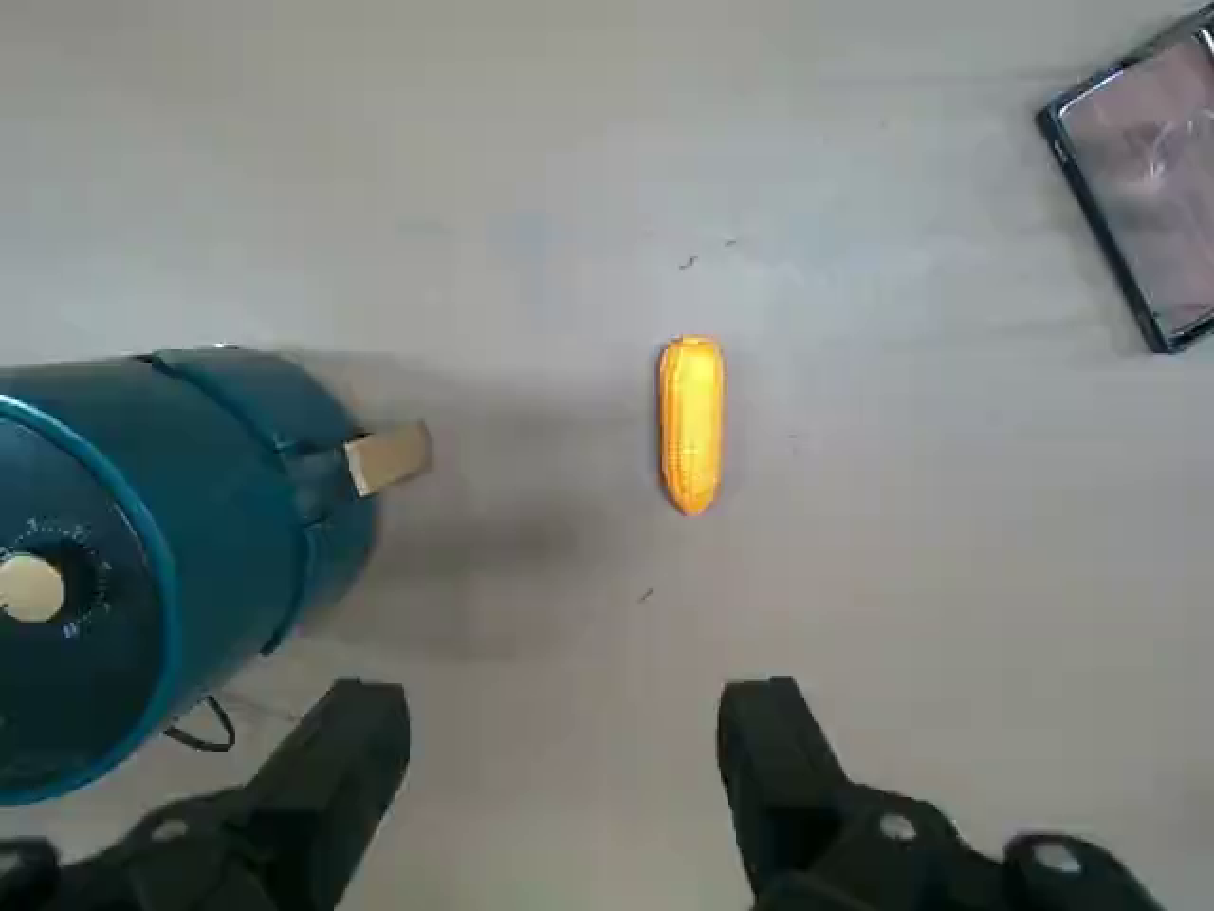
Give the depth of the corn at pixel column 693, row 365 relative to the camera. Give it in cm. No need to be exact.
About 53 cm.
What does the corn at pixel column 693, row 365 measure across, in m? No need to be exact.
The corn at pixel column 693, row 365: about 0.04 m.
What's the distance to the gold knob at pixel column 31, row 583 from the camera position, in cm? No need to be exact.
I'd estimate 33 cm.
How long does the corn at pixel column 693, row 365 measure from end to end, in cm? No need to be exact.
I make the corn at pixel column 693, row 365 about 14 cm.
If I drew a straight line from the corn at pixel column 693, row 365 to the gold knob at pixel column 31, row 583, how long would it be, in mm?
399 mm or so.
